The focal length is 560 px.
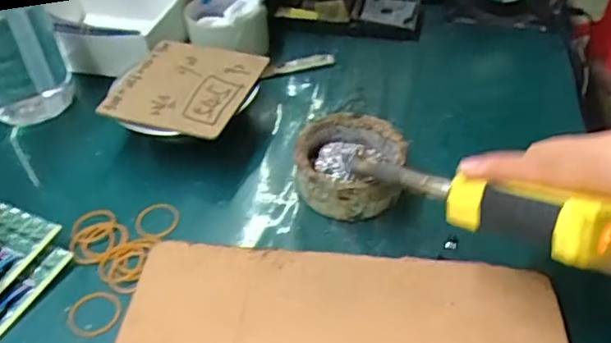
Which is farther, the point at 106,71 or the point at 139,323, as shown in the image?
the point at 106,71

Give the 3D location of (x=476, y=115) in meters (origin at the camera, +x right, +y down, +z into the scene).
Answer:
(0.174, -0.057, 0.566)

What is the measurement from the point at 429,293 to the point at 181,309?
154mm

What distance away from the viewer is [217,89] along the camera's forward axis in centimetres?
48.8

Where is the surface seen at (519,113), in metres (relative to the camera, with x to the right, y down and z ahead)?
(0.234, -0.063, 0.608)

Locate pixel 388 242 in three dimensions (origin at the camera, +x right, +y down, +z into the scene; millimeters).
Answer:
(59, 51, 400)

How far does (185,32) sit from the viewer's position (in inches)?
23.60

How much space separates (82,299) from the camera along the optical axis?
375 mm

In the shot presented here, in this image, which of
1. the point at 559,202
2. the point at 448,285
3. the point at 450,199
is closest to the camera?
the point at 559,202

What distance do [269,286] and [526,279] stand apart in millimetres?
161

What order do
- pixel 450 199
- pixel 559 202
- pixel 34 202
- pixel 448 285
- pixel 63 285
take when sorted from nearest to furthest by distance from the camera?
pixel 559 202
pixel 450 199
pixel 448 285
pixel 63 285
pixel 34 202

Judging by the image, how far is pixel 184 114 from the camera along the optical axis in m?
0.464

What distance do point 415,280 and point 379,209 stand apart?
73 mm

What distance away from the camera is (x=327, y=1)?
27.45 inches

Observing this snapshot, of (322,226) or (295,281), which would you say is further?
(322,226)

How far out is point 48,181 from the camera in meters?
0.591

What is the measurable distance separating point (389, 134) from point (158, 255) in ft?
0.653

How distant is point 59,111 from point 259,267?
0.350 meters

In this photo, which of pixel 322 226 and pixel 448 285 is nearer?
pixel 448 285

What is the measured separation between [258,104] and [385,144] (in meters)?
0.149

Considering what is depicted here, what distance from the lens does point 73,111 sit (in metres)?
0.600

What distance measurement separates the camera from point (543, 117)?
0.624m

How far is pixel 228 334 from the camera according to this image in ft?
1.086
